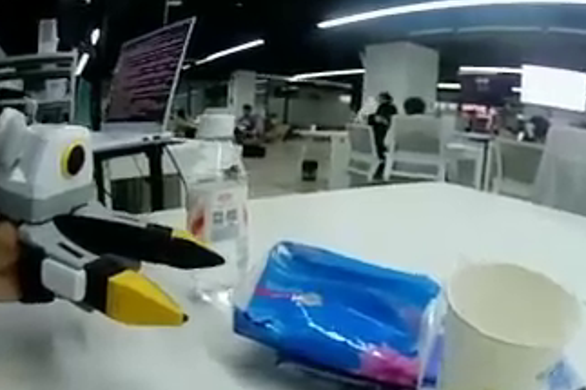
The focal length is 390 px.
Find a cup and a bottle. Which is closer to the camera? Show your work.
Cup: at (510, 321), depth: about 18.8 cm
Bottle: at (216, 176), depth: about 32.3 cm
Compare the depths: 18.8 < 32.3
Closer: cup
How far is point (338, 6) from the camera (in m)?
4.074
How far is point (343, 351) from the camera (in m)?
0.233
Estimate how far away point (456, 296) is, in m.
0.185
